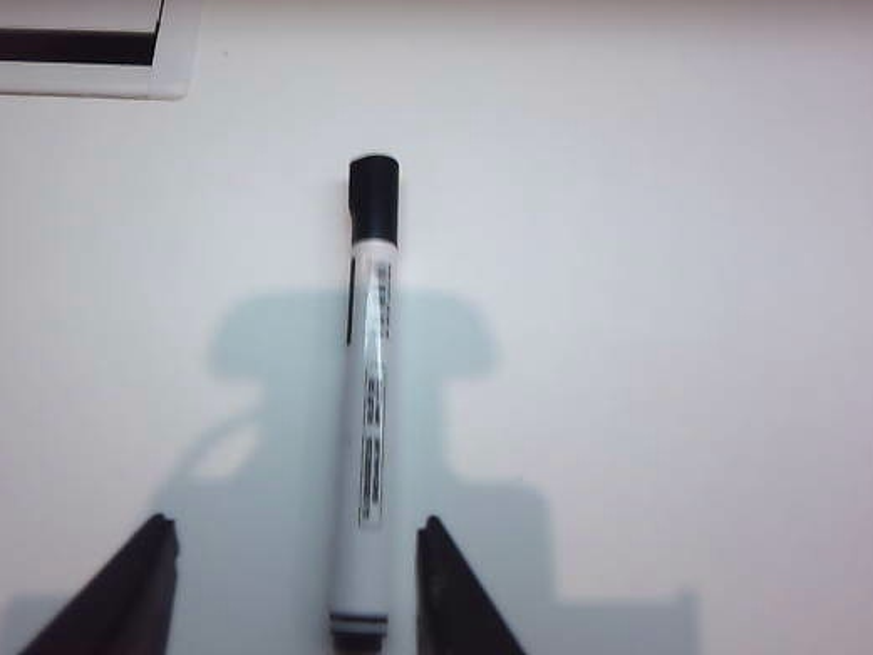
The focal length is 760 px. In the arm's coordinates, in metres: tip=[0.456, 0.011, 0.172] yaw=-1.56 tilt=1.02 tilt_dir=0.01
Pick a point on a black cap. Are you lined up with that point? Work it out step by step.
Black cap: at (374, 173)
Going straight down, the gripper lands at: (338, 595)
Offset right in the picture ≈ 0.007 m
Offset up in the picture ≈ 0.127 m
Picture right, in the arm's axes = (cos(yaw), sin(yaw)) = (cos(-1.56), sin(-1.56)) = (0.011, -1.000)
Picture up, in the arm's axes = (-sin(yaw), cos(yaw)) = (1.000, 0.011)
Move = offset right * picture right + offset up * picture up = 0.007 * (0.011, -1.000) + 0.127 * (1.000, 0.011) = (0.127, -0.006) m
Target = tip + move = (0.456, 0.011) + (0.127, -0.006) = (0.583, 0.005) m
Length of the move = sqrt(0.127^2 + (-0.006)^2) = 0.127 m
Lined up (within 0.02 m)? 0.127 >= 0.02, so no
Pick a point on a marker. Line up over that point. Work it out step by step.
Marker: at (359, 558)
Going straight down, the gripper lands at: (338, 595)
Offset right in the picture ≈ 0.005 m
Offset up in the picture ≈ 0.009 m
Picture right, in the arm's axes = (cos(yaw), sin(yaw)) = (cos(-1.56), sin(-1.56)) = (0.011, -1.000)
Picture up, in the arm's axes = (-sin(yaw), cos(yaw)) = (1.000, 0.011)
Move = offset right * picture right + offset up * picture up = 0.005 * (0.011, -1.000) + 0.009 * (1.000, 0.011) = (0.009, -0.005) m
Target = tip + move = (0.456, 0.011) + (0.009, -0.005) = (0.465, 0.006) m
Length of the move = sqrt(0.009^2 + (-0.005)^2) = 0.010 m
Already lined up (within 0.02 m)? 0.010 < 0.02, so yes
